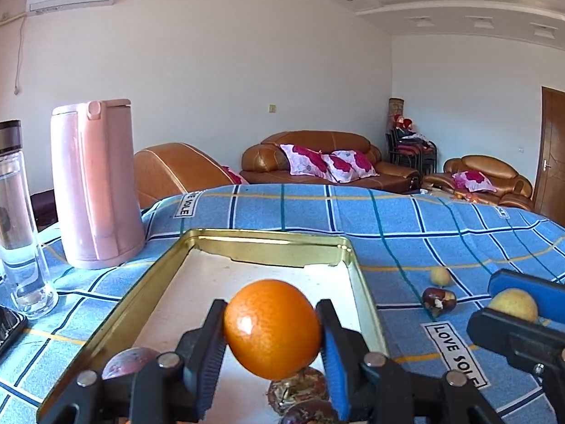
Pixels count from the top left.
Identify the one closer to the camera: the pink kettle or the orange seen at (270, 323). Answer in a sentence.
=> Out of the pink kettle and the orange seen at (270, 323), closest to the camera is the orange.
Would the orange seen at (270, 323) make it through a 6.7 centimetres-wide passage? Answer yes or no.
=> yes
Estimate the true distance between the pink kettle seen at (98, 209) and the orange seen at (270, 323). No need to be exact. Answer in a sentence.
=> A straight line from the pink kettle seen at (98, 209) to the orange seen at (270, 323) would be 27 centimetres long.
